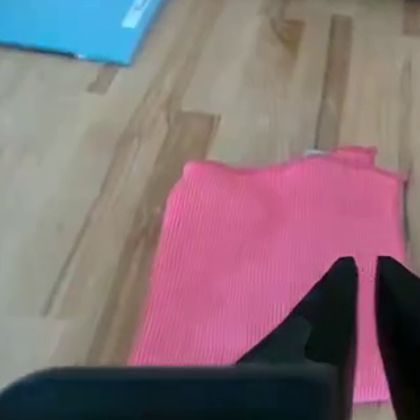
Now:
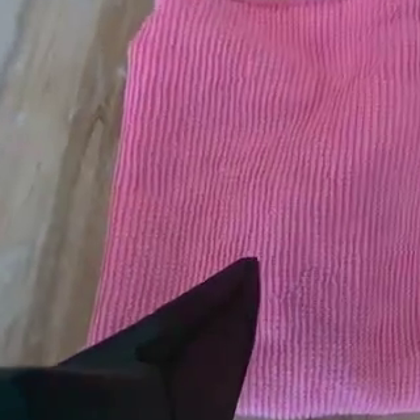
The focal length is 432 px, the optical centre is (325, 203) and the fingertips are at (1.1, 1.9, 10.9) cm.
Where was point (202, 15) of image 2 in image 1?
[208, 180]
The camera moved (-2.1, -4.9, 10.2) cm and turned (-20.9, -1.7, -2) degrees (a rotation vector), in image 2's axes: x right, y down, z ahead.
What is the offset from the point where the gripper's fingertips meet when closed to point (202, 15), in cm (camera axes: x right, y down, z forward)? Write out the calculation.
Same point in image 1: (208, 180)
Lens distortion: small, but the shift is too small to rely on once the turn is undone
Estimated depth ≈ 13.9 cm
Right of the camera = (x − centre x) × depth / focal length = (202 − 325) × 13.9 / 432 = -4.0 cm
Down from the camera = (y − centre y) × depth / focal length = (15 − 203) × 13.9 / 432 = -6.0 cm
From the fingertips = (right, down, depth) − fingertips = (-4.0, -6.0, 13.9) − (1.1, 1.9, 10.9) = (-5.1, -7.9, 3.0) cm
Between the fingers? no
